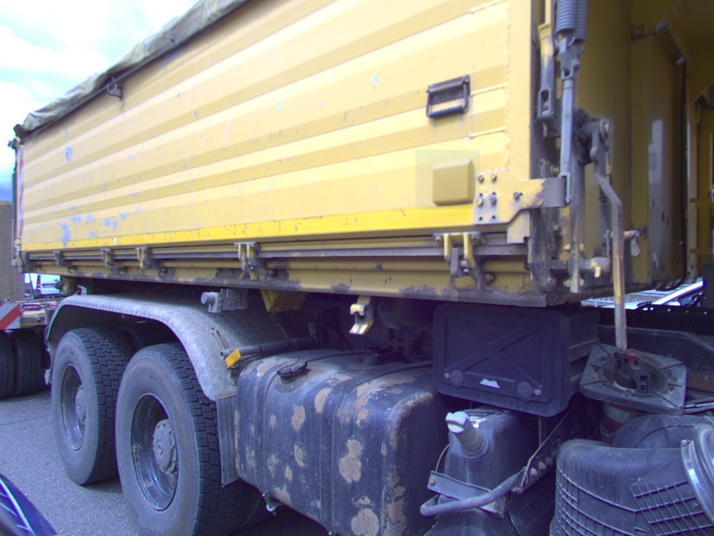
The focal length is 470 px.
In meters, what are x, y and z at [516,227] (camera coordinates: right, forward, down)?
(0.42, 1.21, -0.10)

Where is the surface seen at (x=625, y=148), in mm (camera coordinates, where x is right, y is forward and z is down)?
(698, 1187, -302)

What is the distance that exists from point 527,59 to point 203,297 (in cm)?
225

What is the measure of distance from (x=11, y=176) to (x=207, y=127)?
3.67 meters

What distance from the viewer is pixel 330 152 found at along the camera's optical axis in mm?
1514

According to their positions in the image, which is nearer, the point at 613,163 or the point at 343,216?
the point at 613,163

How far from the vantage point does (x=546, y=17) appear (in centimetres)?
99

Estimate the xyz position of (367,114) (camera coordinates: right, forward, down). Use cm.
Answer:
(4, 173, -55)

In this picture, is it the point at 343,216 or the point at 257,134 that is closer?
the point at 257,134

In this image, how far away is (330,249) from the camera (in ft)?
4.96

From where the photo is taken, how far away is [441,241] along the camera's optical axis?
4.47 feet

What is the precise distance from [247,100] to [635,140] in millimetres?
1148

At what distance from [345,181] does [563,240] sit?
99 centimetres

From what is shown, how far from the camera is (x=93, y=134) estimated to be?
9.34 ft

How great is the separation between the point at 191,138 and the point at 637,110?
1514 mm

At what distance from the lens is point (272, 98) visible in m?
1.53

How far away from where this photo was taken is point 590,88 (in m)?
1.25

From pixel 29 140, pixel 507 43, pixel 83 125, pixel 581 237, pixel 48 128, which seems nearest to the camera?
pixel 581 237

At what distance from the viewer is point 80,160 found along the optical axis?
120 inches

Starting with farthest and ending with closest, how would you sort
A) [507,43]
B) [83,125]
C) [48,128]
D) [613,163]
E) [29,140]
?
[29,140] > [48,128] > [83,125] > [613,163] > [507,43]

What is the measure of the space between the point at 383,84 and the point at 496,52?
1.20 feet

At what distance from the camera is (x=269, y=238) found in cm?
163

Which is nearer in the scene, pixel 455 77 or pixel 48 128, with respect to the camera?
pixel 455 77
